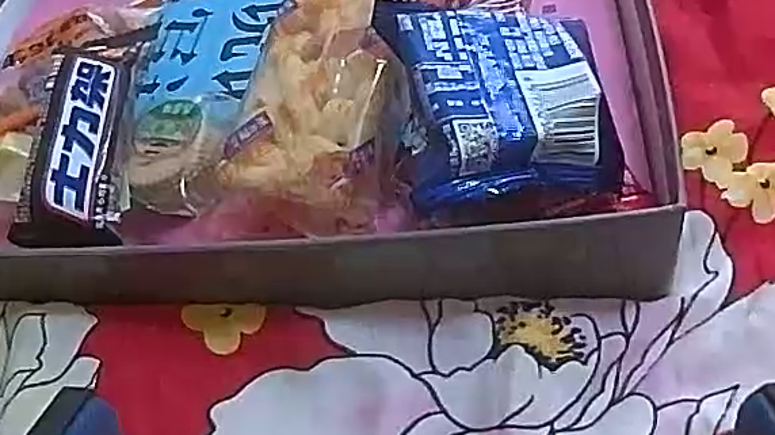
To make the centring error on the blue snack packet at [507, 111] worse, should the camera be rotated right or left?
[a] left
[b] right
a
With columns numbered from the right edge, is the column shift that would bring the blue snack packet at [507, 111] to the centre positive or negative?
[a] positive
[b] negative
a
